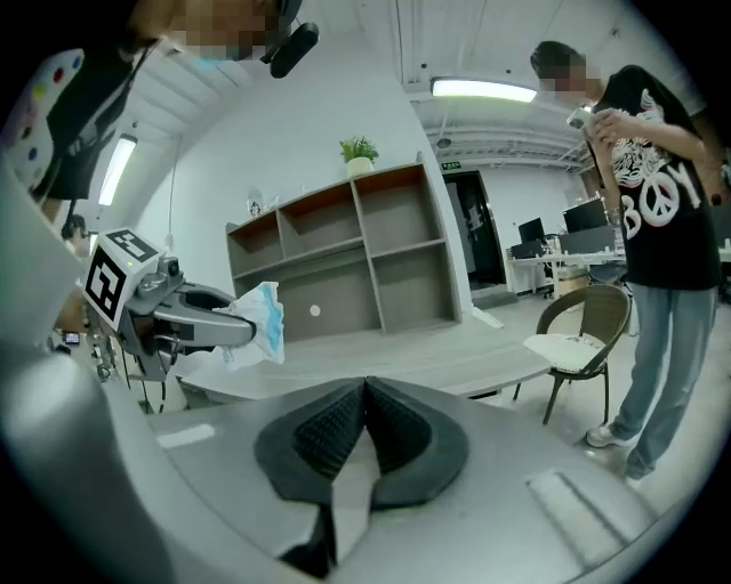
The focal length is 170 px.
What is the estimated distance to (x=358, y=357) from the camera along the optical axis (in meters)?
0.46

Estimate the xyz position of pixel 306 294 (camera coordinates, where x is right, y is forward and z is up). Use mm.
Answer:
(-260, 731, -22)

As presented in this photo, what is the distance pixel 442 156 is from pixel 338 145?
3.05 m

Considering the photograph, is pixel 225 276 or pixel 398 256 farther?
pixel 225 276

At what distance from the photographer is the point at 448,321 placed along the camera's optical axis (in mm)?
582

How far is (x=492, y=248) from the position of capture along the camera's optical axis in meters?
2.94

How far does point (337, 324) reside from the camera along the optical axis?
0.72 meters

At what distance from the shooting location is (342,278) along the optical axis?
0.70m

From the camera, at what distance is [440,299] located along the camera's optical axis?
2.105ft

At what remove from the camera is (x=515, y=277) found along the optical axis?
9.041ft

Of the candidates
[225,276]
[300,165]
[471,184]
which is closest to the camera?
[300,165]

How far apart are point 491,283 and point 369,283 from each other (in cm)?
358.1

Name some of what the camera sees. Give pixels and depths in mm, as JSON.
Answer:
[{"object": "wrapper", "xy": [262, 319], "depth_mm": 162}]

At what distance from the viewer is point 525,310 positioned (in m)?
2.11

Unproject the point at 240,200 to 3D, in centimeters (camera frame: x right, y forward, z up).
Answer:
(-66.4, 73.0, 47.6)

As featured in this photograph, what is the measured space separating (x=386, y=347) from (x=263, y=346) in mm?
385

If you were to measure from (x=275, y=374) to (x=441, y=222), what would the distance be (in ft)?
2.23

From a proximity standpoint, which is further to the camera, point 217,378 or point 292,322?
point 292,322
